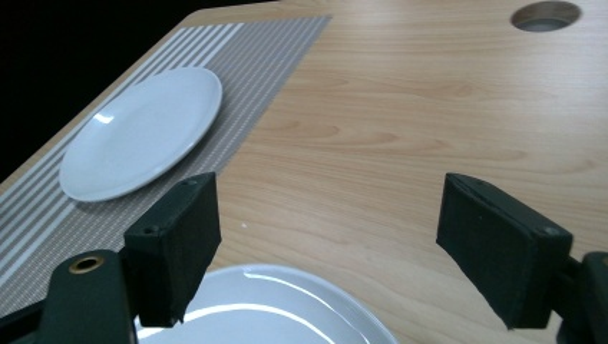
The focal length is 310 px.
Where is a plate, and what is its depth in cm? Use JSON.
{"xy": [142, 132], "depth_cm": 36.6}
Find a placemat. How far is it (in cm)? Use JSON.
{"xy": [56, 227], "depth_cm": 31.0}
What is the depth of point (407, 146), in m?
0.234
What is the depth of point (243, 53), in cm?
41.2
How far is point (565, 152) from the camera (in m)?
0.192
